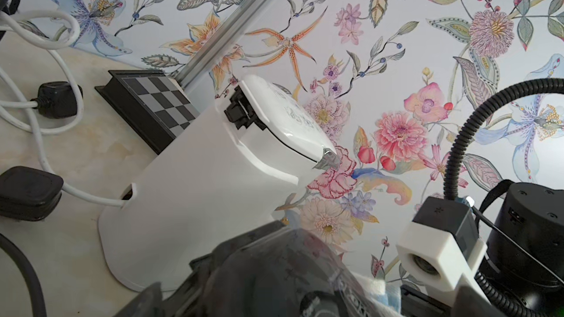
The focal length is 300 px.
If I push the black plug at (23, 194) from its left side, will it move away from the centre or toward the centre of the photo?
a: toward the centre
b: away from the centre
a
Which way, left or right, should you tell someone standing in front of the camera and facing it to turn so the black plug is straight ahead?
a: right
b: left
a
